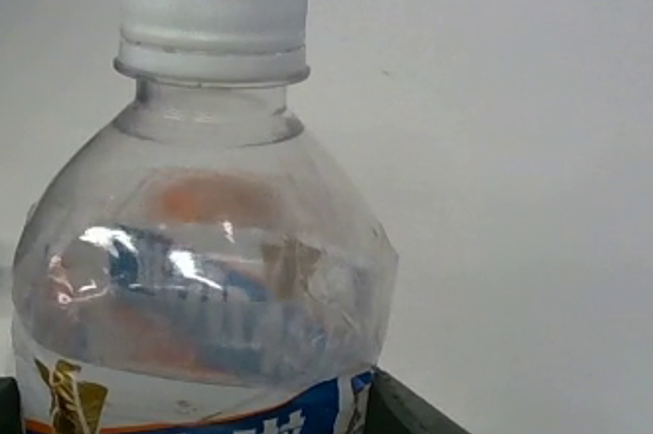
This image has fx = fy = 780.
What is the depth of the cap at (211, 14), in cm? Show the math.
Physical size ≈ 3.0 cm
Edges: (123, 7), (304, 22)
Size in pixels = sqrt((304 - 123)^2 + (22 - 7)^2) = 182 px
Distance = focal length * physical size / size in pixels = 780 * 3.0 / 182 = 12.9 cm
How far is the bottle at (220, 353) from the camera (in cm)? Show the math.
Physical size ≈ 6.3 cm
Edges: (13, 318), (369, 379)
Size in pixels = sqrt((369 - 13)^2 + (379 - 318)^2) = 361 px
Distance = focal length * physical size / size in pixels = 780 * 6.3 / 361 = 13.6 cm
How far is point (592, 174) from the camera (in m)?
0.33
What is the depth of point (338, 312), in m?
0.13
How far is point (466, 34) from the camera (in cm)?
37.9
